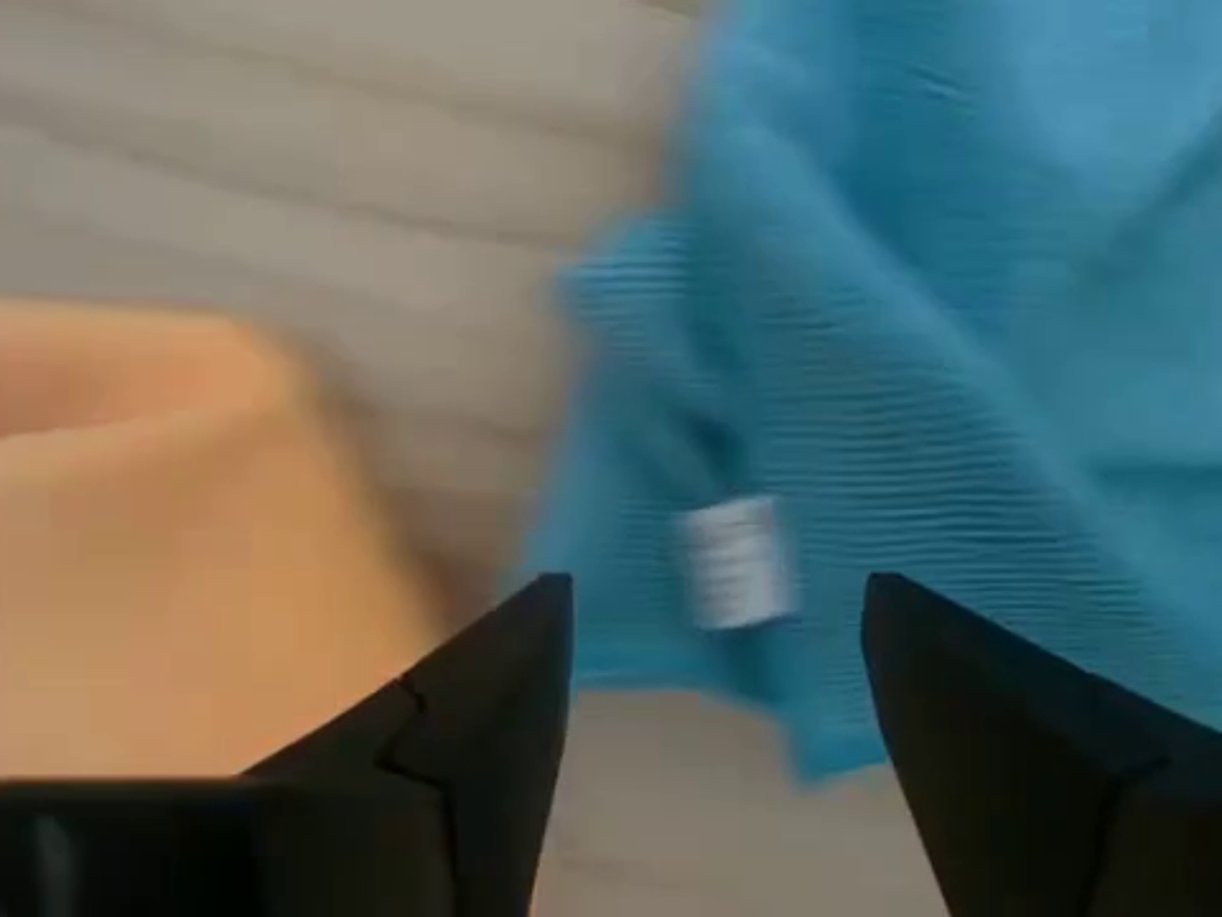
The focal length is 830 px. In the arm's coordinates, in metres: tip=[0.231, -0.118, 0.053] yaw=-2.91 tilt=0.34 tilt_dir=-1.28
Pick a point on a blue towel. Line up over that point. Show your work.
Blue towel: pixel (1029, 304)
Where the gripper would land: (711, 554)
Gap right in the image ≈ 0.067 m
Gap up in the image ≈ 0.051 m
Image right, in the arm's axes = (cos(yaw), sin(yaw)) = (cos(-2.91), sin(-2.91)) = (-0.973, -0.230)
Image up, in the arm's axes = (-sin(yaw), cos(yaw)) = (0.230, -0.973)
Move = gap right × image right + gap up × image up = 0.067 × (-0.973, -0.230) + 0.051 × (0.230, -0.973) = (-0.053, -0.065) m
Goal = tip + move = (0.231, -0.118) + (-0.053, -0.065) = (0.178, -0.183) m
Length of the move = √((-0.053)² + (-0.065)²) = 0.084 m
Lined up before moving (within 0.02 m)? 0.084 ≥ 0.02, so no
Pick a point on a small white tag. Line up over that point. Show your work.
Small white tag: pixel (729, 531)
Where the gripper would land: (711, 554)
Gap right in the image ≈ 0.003 m
Gap up in the image ≈ 0.004 m
Image right, in the arm's axes = (cos(yaw), sin(yaw)) = (cos(-2.91), sin(-2.91)) = (-0.973, -0.230)
Image up, in the arm's axes = (-sin(yaw), cos(yaw)) = (0.230, -0.973)
Move = gap right × image right + gap up × image up = 0.003 × (-0.973, -0.230) + 0.004 × (0.230, -0.973) = (-0.002, -0.005) m
Goal = tip + move = (0.231, -0.118) + (-0.002, -0.005) = (0.229, -0.123) m
Length of the move = √((-0.002)² + (-0.005)²) = 0.005 m
Lined up before moving (within 0.02 m)? 0.005 < 0.02, so yes
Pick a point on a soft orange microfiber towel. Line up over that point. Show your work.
Soft orange microfiber towel: pixel (136, 599)
Where the gripper would land: (711, 554)
Gap right in the image ≈ -0.108 m
Gap up in the image ≈ -0.008 m
Image right, in the arm's axes = (cos(yaw), sin(yaw)) = (cos(-2.91), sin(-2.91)) = (-0.973, -0.230)
Image up, in the arm's axes = (-sin(yaw), cos(yaw)) = (0.230, -0.973)
Move = gap right × image right + gap up × image up = -0.108 × (-0.973, -0.230) + (-0.008) × (0.230, -0.973) = (0.103, 0.033) m
Goal = tip + move = (0.231, -0.118) + (0.103, 0.033) = (0.334, -0.085) m
Length of the move = √(0.103² + 0.033²) = 0.108 m
Lined up before moving (within 0.02 m)? 0.108 ≥ 0.02, so no
